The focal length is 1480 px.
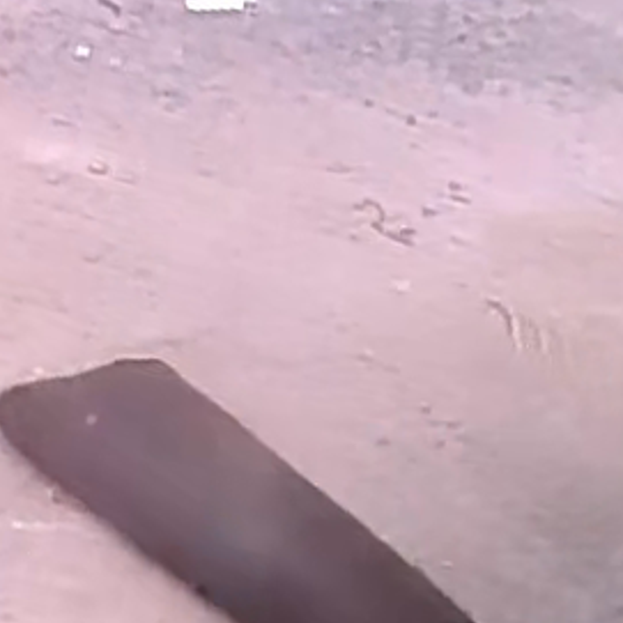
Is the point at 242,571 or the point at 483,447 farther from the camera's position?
the point at 483,447

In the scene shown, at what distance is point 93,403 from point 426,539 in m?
0.355

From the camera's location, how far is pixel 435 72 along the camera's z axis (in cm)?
212.9

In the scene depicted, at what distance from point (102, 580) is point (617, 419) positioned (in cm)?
57.1

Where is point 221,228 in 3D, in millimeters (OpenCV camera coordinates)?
(-108, -100, 1795)

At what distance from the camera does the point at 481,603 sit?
1382 millimetres

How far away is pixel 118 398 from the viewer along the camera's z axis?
149.3cm

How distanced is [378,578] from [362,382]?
32.9 centimetres

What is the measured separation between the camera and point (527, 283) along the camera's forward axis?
1.764m

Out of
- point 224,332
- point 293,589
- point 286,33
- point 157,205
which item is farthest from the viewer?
point 286,33

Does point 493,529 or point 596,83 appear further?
point 596,83

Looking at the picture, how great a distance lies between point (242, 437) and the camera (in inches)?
58.48

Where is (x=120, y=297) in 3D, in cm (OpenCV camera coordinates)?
(-21.8, -1.6, 170.5)

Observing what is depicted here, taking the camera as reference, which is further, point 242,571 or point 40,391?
point 40,391

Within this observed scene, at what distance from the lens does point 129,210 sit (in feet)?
6.044

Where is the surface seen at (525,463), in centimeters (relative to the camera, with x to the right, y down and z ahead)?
(22.4, 15.9, 153.5)

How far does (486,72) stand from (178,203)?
0.655m

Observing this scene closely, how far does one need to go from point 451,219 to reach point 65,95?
22.74 inches

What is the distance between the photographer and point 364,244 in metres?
1.801

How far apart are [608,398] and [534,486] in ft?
0.542

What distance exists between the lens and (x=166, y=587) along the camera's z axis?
54.22 inches

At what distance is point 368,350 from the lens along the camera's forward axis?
1.650m

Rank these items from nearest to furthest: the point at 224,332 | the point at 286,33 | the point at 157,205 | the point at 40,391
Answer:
the point at 40,391, the point at 224,332, the point at 157,205, the point at 286,33
